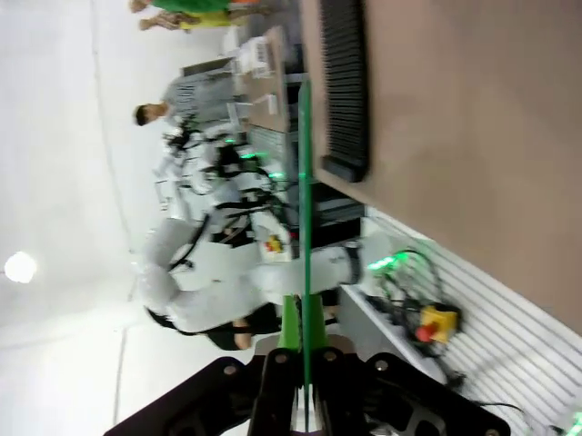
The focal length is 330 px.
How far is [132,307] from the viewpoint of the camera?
4.231m

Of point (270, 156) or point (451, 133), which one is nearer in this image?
point (451, 133)

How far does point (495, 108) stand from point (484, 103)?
0.020m

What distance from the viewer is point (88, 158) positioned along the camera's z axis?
4.275 metres

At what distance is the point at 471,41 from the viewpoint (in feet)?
1.153

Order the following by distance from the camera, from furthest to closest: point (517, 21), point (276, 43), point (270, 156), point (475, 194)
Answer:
1. point (270, 156)
2. point (276, 43)
3. point (475, 194)
4. point (517, 21)

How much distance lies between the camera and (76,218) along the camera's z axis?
4.513 m

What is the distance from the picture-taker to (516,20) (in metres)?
0.270

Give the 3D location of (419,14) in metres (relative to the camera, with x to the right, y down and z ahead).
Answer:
(0.206, -0.342, 0.426)

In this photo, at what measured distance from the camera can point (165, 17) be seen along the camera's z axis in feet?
11.151

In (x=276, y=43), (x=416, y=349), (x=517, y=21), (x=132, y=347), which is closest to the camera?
(x=517, y=21)

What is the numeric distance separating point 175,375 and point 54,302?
294.9 cm

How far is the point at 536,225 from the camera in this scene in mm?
333

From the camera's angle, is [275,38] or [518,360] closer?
[518,360]

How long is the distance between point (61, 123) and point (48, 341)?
10.410ft

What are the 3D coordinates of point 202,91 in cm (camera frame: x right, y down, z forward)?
(-83.4, -124.1, 277.6)

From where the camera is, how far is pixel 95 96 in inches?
156.00

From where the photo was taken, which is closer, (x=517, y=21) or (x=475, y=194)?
(x=517, y=21)

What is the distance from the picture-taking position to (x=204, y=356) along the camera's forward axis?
3.355m

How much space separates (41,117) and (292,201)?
173.55 inches

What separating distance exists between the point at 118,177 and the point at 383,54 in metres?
4.982

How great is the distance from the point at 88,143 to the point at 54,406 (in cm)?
367.2

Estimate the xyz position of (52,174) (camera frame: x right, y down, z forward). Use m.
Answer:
(-3.743, -0.790, 4.091)
